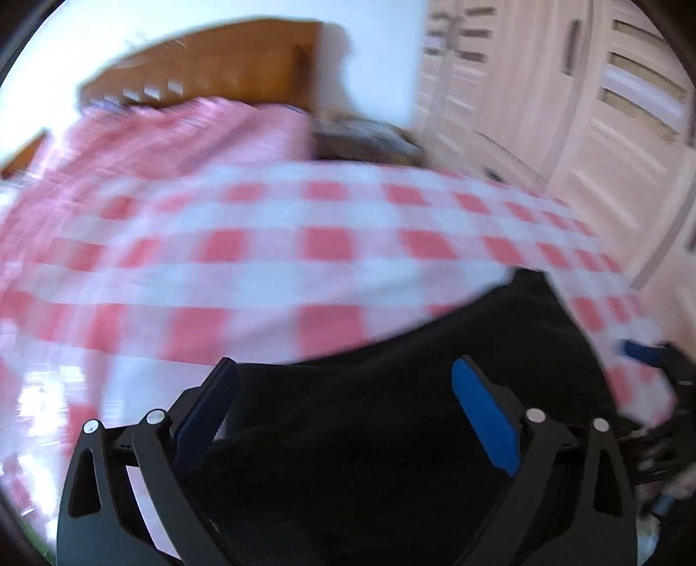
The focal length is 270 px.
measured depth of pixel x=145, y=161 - 53.8cm
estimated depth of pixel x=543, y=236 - 35.9cm
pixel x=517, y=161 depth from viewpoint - 66.0cm
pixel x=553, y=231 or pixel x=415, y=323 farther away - pixel x=553, y=231
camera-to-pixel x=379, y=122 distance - 145.4cm
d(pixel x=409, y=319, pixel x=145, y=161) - 79.5cm
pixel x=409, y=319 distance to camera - 22.7cm
